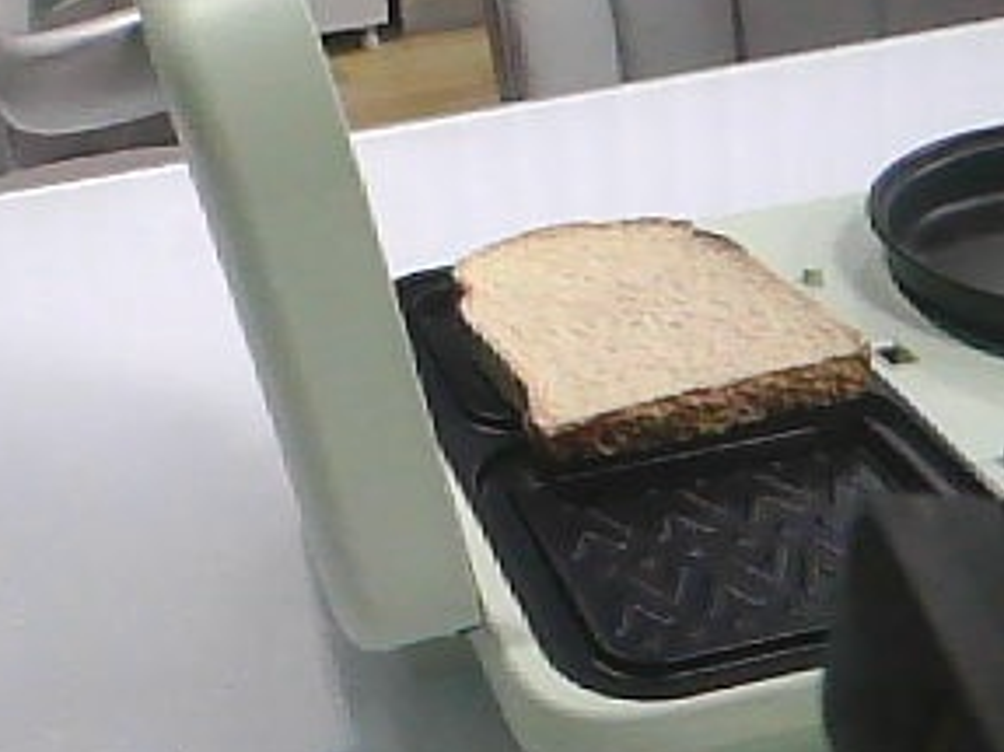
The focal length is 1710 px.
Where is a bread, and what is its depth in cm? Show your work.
Pixel: (634, 337)
Edges: (486, 360), (805, 297)
Size in pixels = √((805 - 486)² + (360 - 297)²) = 325 px
Physical size ≈ 10.4 cm
Depth = focal length · physical size / size in pixels = 1710 · 10.4 / 325 = 54.7 cm
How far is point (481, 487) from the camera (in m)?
0.49
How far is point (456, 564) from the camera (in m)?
0.38
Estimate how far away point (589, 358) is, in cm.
52.6
